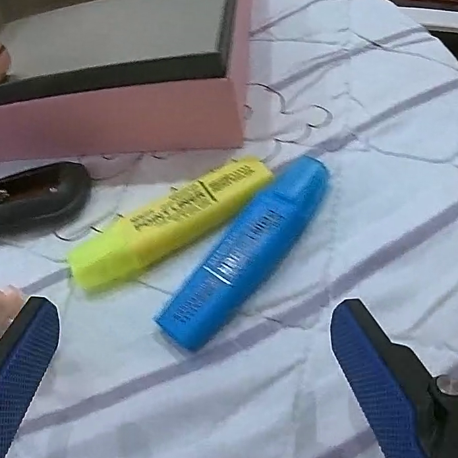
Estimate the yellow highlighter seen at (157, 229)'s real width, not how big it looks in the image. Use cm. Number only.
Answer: 2.5
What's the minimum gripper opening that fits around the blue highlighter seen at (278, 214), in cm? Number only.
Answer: 2.5
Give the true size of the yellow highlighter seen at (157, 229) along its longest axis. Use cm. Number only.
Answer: 10.3
